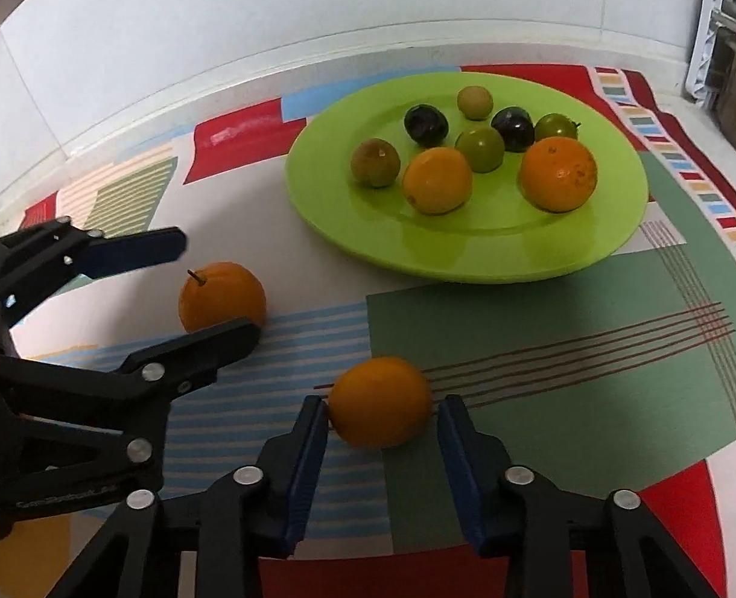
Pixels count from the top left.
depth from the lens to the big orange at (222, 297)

14.3 centimetres

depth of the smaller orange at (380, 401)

11.0 centimetres

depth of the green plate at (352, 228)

17.2 centimetres

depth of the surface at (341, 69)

27.1 centimetres

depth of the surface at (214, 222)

22.2 centimetres

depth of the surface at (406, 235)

16.7 centimetres

